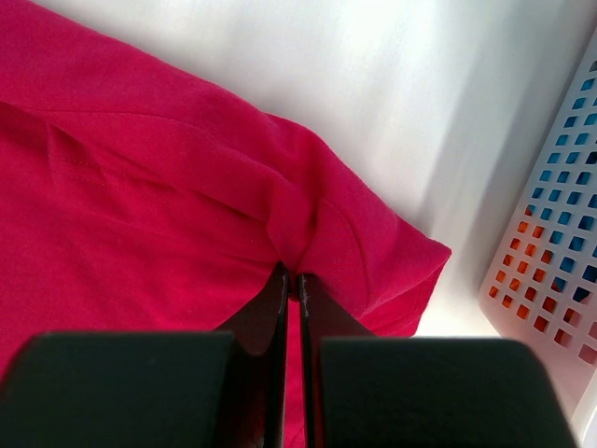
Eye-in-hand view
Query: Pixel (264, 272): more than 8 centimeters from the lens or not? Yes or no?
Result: yes
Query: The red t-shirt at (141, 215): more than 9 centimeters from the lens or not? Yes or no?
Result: yes
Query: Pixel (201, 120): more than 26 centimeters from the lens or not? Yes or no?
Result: no
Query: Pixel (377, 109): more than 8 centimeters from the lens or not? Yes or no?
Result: yes
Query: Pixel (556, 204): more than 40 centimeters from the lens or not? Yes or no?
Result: no
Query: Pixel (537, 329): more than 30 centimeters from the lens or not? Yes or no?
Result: no
